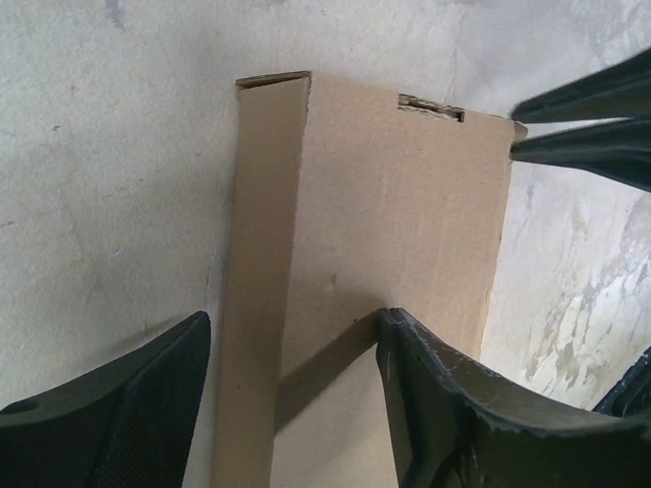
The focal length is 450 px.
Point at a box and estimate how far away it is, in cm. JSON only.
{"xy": [370, 186], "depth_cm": 13.6}
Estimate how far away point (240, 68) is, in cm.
15.5
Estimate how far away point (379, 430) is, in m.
0.16
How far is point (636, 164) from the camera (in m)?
0.17
